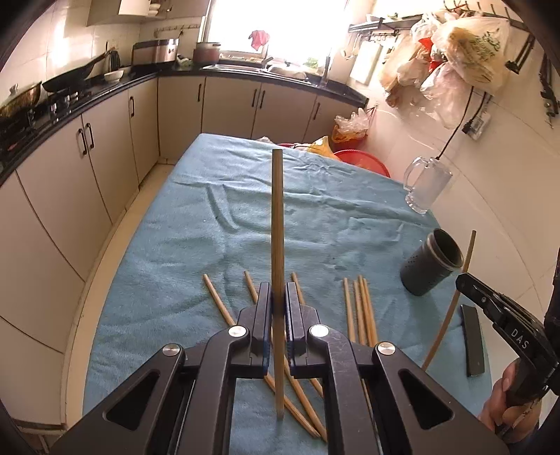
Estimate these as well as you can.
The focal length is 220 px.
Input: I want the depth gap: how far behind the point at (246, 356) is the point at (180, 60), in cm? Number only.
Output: 111.3
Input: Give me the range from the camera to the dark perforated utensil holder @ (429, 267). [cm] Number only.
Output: 27.5
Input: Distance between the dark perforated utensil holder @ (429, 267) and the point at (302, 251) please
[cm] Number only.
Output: 20.9
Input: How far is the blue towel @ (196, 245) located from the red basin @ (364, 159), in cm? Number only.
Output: 90.6
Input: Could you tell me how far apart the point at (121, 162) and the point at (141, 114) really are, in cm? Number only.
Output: 34.0
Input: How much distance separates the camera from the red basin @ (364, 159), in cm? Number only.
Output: 92.4
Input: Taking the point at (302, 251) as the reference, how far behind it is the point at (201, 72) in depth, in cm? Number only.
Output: 70.4
